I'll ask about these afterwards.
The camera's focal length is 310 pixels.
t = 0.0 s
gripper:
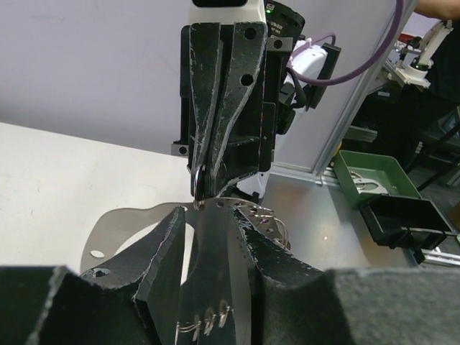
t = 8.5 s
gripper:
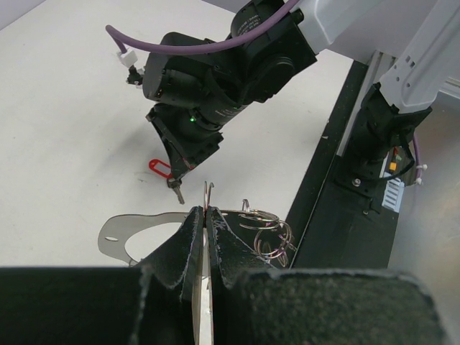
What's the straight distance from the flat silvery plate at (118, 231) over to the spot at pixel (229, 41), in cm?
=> 31.5 cm
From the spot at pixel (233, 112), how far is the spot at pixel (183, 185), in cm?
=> 19.3 cm
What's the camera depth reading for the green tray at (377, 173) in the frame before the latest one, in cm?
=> 100.8 cm
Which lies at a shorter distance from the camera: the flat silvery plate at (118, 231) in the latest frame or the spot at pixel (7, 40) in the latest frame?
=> The flat silvery plate at (118, 231) in the latest frame
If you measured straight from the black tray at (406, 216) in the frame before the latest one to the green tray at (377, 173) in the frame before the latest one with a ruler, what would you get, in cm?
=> 20.0 cm
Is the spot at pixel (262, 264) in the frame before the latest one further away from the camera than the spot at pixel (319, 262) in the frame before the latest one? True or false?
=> False
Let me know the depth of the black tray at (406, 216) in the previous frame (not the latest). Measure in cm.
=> 84.3 cm
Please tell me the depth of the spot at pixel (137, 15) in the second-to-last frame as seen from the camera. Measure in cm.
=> 69.6 cm
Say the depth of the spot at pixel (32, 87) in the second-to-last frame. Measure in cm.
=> 80.9 cm
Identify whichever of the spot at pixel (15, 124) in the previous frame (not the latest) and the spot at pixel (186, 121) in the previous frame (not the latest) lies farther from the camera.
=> The spot at pixel (15, 124) in the previous frame (not the latest)
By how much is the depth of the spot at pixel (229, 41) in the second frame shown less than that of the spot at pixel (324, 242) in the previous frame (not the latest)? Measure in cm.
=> 45.5 cm
